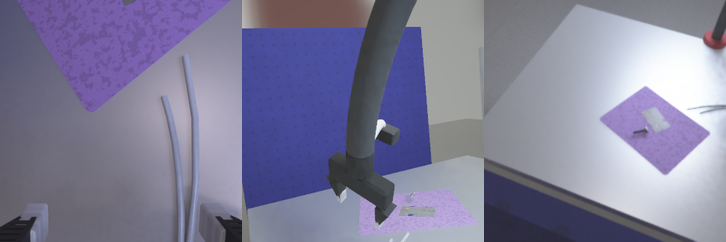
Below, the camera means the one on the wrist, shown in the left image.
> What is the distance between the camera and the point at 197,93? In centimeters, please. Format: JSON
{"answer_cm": 23.5}
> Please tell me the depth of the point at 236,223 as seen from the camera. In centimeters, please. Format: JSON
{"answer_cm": 11.1}
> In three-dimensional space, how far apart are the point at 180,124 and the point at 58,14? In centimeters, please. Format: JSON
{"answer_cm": 19.7}
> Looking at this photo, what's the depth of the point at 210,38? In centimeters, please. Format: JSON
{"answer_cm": 24.1}
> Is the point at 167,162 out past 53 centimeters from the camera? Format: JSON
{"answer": false}
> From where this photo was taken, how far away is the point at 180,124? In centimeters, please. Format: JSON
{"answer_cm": 23.4}
